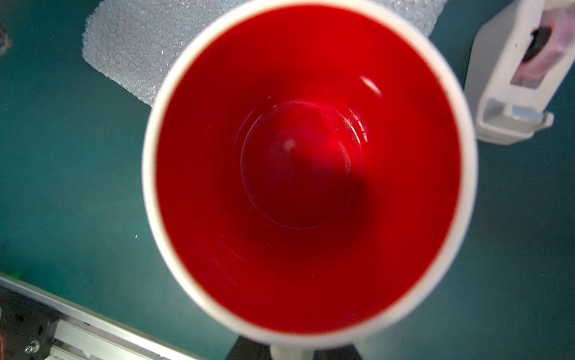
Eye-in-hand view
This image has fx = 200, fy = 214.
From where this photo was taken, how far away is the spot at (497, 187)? Approx. 20.7 centimeters.
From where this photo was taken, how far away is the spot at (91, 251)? Approx. 26.0 centimeters.
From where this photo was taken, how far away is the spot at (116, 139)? Approx. 26.7 centimeters.
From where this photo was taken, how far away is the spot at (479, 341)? Approx. 19.8 centimeters.
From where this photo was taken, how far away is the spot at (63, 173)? Approx. 27.3 centimeters.
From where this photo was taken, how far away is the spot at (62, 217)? Approx. 26.9 centimeters.
